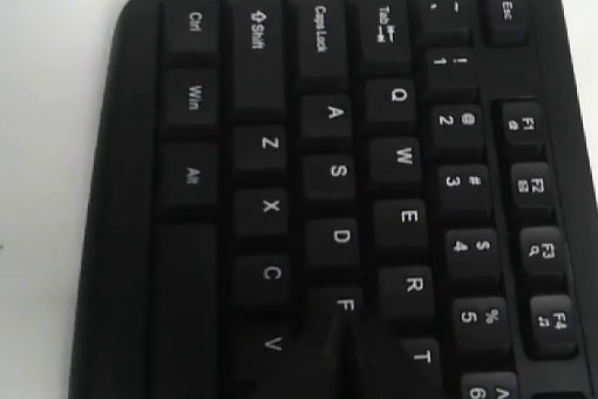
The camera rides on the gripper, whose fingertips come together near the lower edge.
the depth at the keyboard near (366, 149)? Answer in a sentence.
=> In camera coordinates, the keyboard has a depth of 6.5 inches.
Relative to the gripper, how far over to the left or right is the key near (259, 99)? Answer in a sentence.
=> The lateral shift required before the jaws line up with the key near (259, 99) is 0.9 inches left.
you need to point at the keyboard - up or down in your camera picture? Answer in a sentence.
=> Judging by the wrist camera, the tool tip reaches alignment with the keyboard by moving up.
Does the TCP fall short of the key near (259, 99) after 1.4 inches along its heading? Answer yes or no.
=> Yes.
